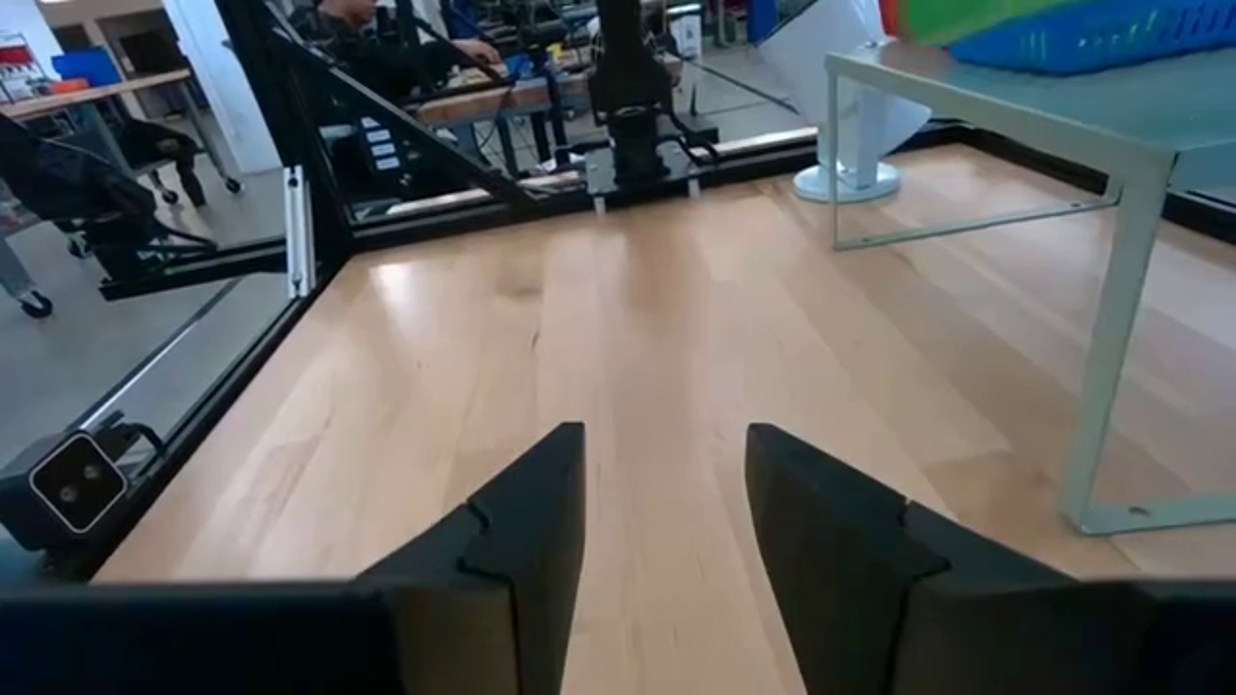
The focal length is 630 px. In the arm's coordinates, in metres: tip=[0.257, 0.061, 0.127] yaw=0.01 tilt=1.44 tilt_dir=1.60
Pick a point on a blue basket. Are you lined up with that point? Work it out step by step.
Blue basket: pixel (1092, 35)
Where the gripper would land if it went straight down: below the image
Error right in the image: about 0.193 m
Error up in the image: about 0.198 m
Image right, in the arm's axes = (cos(yaw), sin(yaw)) = (cos(0.01), sin(0.01)) = (1.000, 0.010)
Image up, in the arm's axes = (-sin(yaw), cos(yaw)) = (-0.010, 1.000)
Move = error right * image right + error up * image up = 0.193 * (1.000, 0.010) + 0.198 * (-0.010, 1.000) = (0.191, 0.200) m
Target = tip + move = (0.257, 0.061) + (0.191, 0.200) = (0.448, 0.261) m
Length of the move = sqrt(0.191^2 + 0.200^2) = 0.277 m
Lined up (within 0.02 m)? 0.277 >= 0.02, so no
